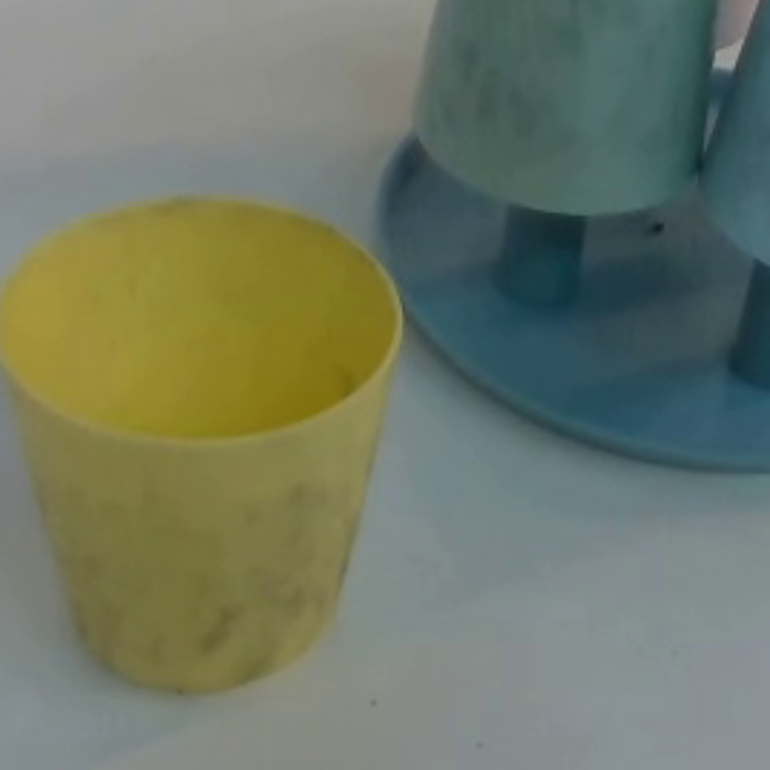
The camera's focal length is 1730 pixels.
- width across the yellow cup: 0.070 metres.
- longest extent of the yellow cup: 0.102 metres.
